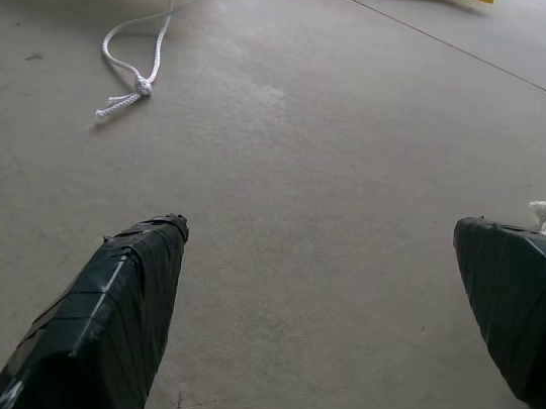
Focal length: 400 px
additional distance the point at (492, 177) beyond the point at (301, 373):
8cm
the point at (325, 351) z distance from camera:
15cm
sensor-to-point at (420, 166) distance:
22cm
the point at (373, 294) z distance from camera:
17cm
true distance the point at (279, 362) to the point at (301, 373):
1cm
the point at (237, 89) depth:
23cm
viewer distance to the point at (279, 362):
15cm
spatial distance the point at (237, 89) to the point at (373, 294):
14cm
